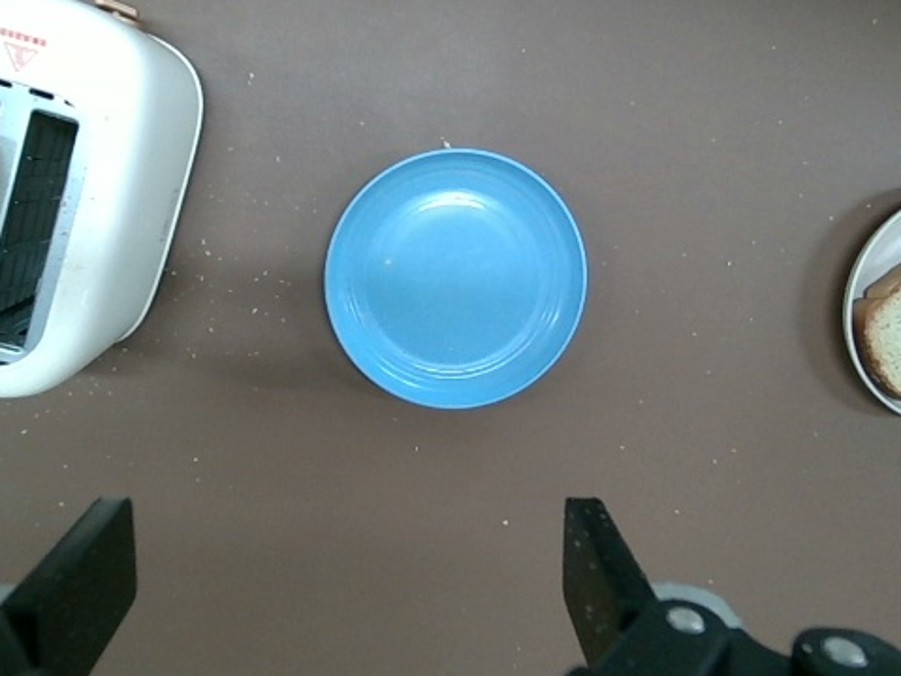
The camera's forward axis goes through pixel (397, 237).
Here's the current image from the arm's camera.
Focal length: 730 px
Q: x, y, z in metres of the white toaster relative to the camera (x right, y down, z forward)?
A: (-0.143, -0.044, 0.388)
